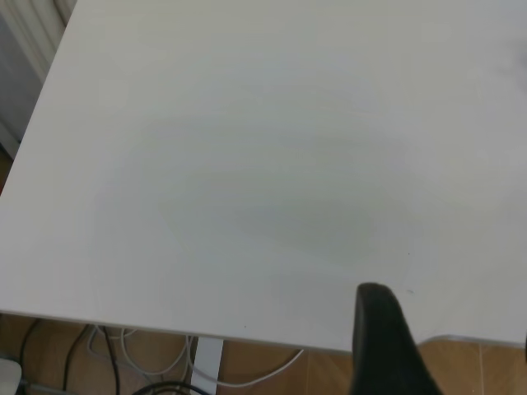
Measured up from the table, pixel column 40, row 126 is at zero millimetres.
